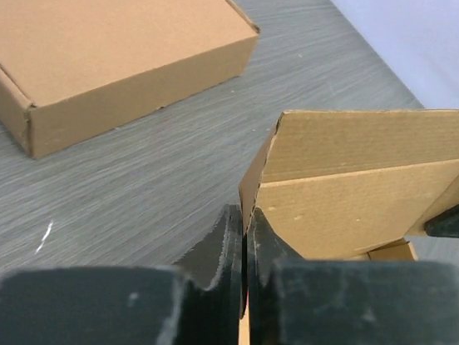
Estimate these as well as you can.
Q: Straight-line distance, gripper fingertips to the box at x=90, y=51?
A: about 19.1 cm
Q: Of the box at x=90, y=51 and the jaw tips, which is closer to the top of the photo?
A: the box at x=90, y=51
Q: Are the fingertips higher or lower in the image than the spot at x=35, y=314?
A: higher
